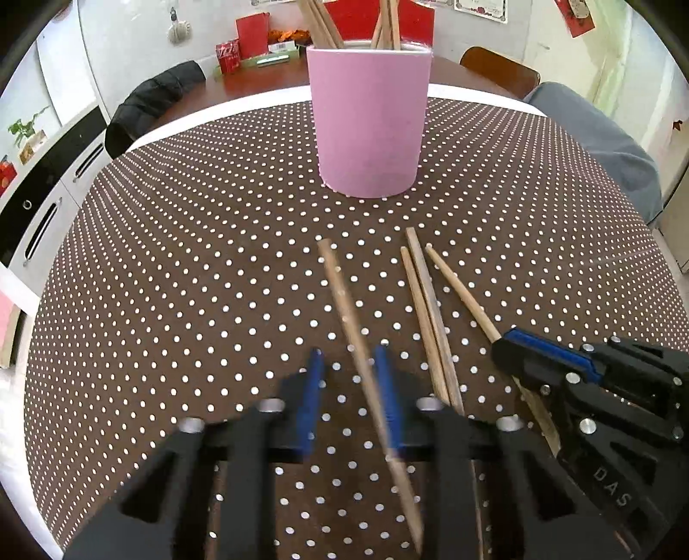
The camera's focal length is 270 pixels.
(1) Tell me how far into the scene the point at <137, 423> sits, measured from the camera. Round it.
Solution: 10 centimeters.
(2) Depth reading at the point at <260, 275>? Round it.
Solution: 15 centimeters.
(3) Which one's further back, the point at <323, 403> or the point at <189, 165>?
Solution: The point at <189, 165>.
